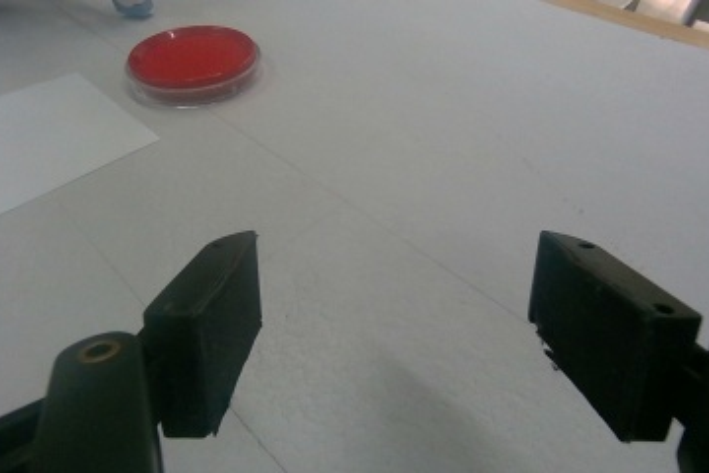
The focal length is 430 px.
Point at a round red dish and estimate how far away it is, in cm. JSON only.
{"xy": [192, 64], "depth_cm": 25.2}
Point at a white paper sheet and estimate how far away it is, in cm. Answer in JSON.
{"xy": [32, 138], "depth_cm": 22.3}
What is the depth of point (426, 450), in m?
0.13
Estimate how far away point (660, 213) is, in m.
0.20
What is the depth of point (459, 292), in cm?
16.4
